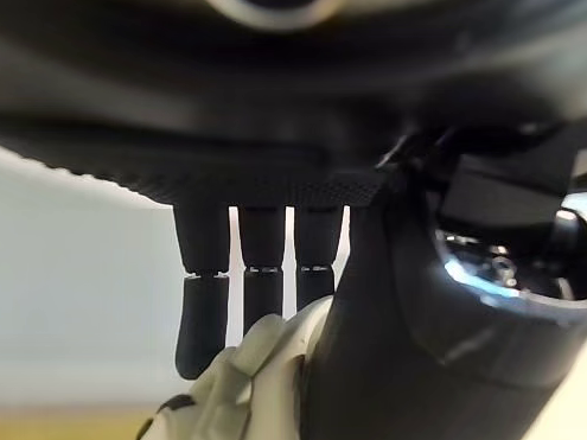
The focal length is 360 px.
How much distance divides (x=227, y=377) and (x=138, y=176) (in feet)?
0.164

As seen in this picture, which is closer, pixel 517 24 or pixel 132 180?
pixel 517 24

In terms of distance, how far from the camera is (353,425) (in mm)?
61

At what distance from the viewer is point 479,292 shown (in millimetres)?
47

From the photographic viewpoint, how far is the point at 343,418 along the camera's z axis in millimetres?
62

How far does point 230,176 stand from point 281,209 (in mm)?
68

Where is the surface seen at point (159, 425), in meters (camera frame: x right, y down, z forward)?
(-0.031, 0.047, 0.080)

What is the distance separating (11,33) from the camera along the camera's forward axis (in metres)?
0.041

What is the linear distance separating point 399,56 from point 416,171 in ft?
0.060

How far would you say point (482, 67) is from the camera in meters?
0.046

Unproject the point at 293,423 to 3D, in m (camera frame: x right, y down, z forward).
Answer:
(0.000, 0.042, 0.072)

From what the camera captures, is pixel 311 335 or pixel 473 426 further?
pixel 311 335

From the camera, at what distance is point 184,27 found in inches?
1.66

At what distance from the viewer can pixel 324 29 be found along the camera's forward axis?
4.3 centimetres

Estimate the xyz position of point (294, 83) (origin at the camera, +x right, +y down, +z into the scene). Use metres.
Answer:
(0.000, -0.017, 0.047)

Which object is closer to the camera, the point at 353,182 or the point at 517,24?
the point at 517,24

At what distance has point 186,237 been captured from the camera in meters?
0.132

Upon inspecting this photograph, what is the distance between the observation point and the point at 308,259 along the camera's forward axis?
14.6cm

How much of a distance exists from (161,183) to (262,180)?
0.019 m

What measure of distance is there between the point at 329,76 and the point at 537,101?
30mm

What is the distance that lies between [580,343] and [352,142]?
45 millimetres
